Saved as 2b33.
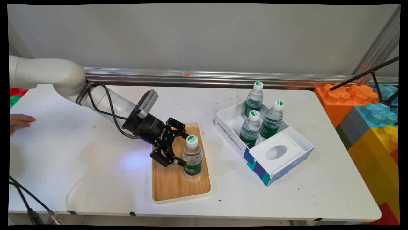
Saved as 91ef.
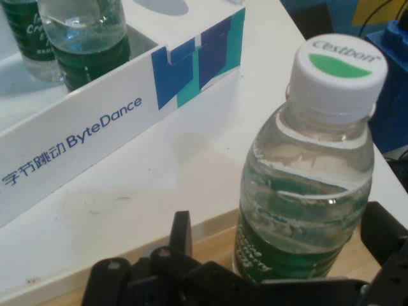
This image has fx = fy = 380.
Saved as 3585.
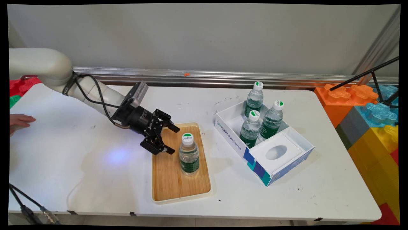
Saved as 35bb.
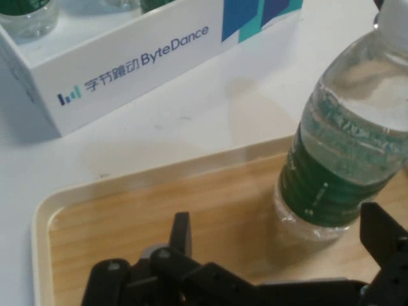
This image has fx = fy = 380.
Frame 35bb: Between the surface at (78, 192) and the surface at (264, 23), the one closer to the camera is the surface at (78, 192).
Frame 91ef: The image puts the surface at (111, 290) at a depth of 107 millimeters.
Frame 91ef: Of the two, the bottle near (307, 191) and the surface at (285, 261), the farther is the surface at (285, 261).
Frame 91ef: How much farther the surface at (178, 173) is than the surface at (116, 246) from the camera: 46 millimeters.
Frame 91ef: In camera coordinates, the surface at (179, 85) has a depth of 370 millimeters.
